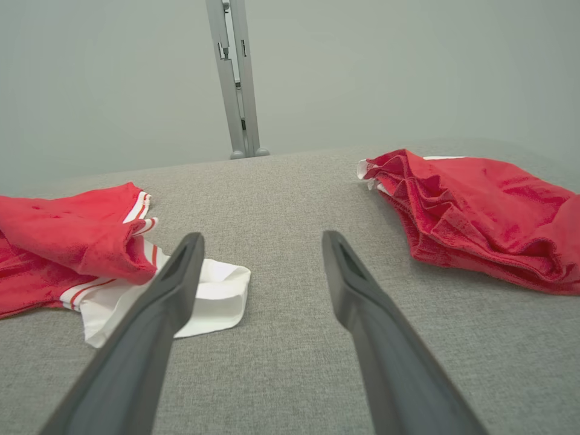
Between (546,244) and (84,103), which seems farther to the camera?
(84,103)

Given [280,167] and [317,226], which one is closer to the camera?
[317,226]

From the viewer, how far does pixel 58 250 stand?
19.0 centimetres

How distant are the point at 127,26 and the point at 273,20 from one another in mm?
330

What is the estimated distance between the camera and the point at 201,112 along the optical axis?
74.3 centimetres

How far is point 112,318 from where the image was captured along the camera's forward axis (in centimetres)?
19.5

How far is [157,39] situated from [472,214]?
0.728m

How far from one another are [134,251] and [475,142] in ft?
1.604

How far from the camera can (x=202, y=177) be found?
1.296 ft

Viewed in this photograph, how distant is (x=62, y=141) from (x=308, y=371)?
0.896 meters

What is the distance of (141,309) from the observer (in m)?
0.070

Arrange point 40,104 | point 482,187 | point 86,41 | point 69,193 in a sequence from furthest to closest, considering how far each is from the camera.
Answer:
point 40,104 > point 86,41 > point 69,193 > point 482,187

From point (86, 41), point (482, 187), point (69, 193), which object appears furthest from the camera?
point (86, 41)

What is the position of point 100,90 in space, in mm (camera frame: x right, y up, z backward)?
(-472, 318, -681)

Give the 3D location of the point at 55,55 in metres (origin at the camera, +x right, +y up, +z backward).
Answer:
(-0.554, 0.387, -0.625)

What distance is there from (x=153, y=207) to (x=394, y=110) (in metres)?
0.683

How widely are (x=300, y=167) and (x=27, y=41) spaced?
74.2 cm

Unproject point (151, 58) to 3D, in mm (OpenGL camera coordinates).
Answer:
(-327, 377, -661)

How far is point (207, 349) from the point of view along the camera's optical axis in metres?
0.187

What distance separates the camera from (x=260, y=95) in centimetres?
73.9

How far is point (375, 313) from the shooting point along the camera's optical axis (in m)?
0.077

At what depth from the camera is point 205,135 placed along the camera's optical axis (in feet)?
2.555

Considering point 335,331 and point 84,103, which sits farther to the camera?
point 84,103
